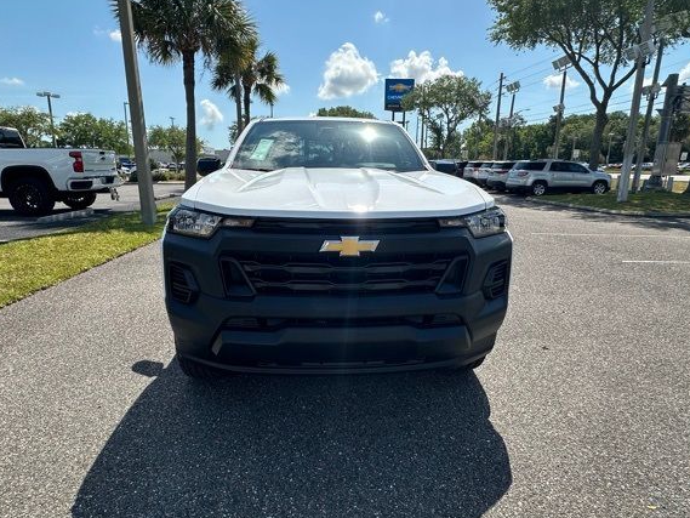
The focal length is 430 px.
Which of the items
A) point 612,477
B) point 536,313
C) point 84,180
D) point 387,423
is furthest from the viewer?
point 84,180

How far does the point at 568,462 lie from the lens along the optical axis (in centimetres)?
213

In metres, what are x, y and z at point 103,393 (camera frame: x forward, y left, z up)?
(2.63, 1.49, -0.83)

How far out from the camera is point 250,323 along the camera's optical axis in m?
2.00

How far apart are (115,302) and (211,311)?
110 inches

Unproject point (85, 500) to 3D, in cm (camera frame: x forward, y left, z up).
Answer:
(181, 110, -103)

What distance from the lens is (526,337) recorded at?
3.66 metres

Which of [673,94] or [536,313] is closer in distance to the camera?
[536,313]

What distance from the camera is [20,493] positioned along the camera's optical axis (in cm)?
184

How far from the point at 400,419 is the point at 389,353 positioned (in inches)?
26.2

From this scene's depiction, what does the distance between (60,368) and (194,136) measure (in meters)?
11.2

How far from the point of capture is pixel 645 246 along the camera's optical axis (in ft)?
26.1

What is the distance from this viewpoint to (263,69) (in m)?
23.0

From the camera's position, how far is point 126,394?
2.62 m

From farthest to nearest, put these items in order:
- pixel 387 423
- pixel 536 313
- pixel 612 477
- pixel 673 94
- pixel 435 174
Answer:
pixel 673 94 > pixel 536 313 > pixel 435 174 > pixel 387 423 > pixel 612 477

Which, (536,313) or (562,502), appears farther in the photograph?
(536,313)

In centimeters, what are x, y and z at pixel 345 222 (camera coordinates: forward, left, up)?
(200, 0, 17)

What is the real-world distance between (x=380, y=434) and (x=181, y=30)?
12553 millimetres

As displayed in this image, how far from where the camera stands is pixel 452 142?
193ft

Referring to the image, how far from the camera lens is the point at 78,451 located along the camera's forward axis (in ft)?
6.94

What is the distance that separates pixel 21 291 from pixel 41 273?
0.71 metres

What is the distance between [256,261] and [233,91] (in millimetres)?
21167

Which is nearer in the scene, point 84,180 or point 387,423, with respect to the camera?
point 387,423
